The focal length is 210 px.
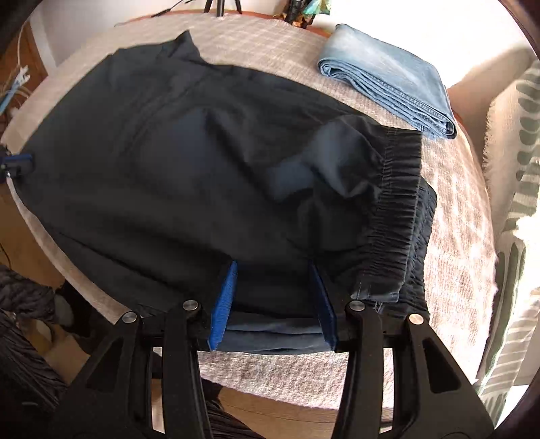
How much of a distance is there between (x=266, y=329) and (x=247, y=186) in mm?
96

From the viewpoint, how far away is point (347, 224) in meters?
0.124

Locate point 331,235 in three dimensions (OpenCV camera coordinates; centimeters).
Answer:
(3.9, 1.2, 12.6)

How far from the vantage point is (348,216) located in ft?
0.411

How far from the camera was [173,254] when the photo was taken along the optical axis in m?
0.125

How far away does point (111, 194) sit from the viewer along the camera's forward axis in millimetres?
133

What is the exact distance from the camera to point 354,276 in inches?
4.18

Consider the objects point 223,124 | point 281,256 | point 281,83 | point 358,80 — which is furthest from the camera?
point 358,80

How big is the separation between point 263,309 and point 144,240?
9.3 centimetres

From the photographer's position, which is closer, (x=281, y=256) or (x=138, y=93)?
(x=281, y=256)

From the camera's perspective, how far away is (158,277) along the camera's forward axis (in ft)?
0.387

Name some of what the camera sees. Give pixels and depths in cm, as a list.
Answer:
- elastic waistband (395, 216): 10.7 cm

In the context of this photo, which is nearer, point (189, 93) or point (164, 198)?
point (164, 198)

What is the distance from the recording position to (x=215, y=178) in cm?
14.5

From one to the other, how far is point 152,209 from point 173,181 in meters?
0.026

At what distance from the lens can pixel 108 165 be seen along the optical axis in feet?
0.464

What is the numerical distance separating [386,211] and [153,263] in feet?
0.503

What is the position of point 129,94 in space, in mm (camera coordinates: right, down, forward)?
(-166, -143, 171)
